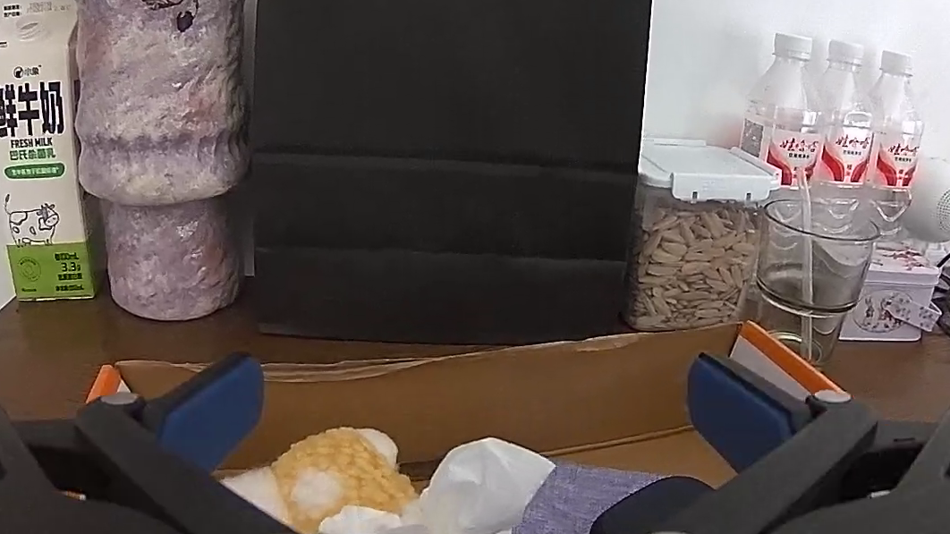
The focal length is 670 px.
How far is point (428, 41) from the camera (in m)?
0.414
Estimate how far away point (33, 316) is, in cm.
42.9
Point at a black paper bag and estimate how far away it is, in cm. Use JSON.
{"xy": [454, 15], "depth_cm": 41.1}
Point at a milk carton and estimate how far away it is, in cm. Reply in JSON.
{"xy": [32, 47], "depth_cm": 40.5}
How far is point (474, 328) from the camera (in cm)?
46.2
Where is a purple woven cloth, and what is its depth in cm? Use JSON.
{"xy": [573, 495], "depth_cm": 29.0}
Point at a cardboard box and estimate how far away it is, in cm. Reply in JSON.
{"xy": [604, 399], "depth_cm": 33.7}
